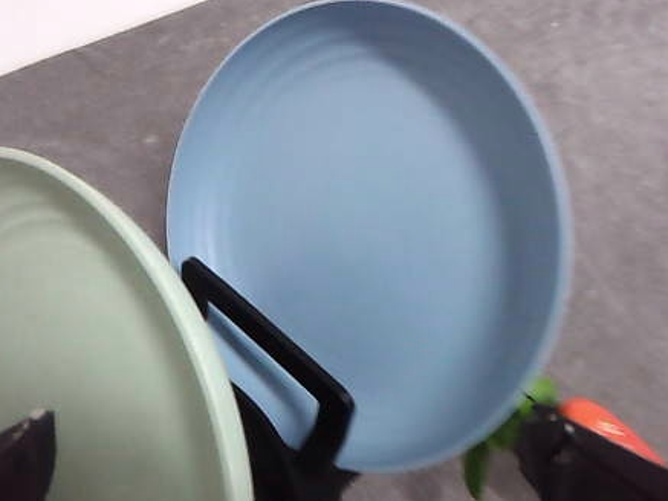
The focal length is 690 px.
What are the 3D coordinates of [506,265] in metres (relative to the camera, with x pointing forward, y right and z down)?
(0.273, 0.067, 0.006)

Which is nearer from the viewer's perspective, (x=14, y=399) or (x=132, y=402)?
(x=132, y=402)

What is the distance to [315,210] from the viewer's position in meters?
0.329

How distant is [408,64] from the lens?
29.8 cm

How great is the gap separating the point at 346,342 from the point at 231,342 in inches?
2.22

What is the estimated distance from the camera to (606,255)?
463 millimetres

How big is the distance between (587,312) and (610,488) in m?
0.360

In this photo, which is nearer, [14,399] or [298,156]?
[14,399]

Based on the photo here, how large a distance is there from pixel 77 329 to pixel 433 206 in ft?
0.506

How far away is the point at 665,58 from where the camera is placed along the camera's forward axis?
25.45 inches

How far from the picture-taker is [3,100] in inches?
20.30

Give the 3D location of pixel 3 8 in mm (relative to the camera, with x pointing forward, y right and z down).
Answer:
(496, -236, -173)

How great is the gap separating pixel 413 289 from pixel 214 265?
0.341 ft

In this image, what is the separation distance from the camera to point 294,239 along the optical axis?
0.333m

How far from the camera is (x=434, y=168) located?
29.8cm

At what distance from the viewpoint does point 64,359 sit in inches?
8.71

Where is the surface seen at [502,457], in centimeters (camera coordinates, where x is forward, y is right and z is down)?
(33.3, 8.0, 9.9)

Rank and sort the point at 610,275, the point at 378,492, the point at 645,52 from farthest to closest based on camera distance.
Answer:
the point at 645,52 → the point at 610,275 → the point at 378,492

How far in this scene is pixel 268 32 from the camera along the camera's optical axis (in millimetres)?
324

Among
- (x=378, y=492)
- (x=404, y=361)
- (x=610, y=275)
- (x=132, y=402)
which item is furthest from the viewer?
(x=610, y=275)

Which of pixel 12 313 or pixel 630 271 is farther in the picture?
pixel 630 271

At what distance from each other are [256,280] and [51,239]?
131mm
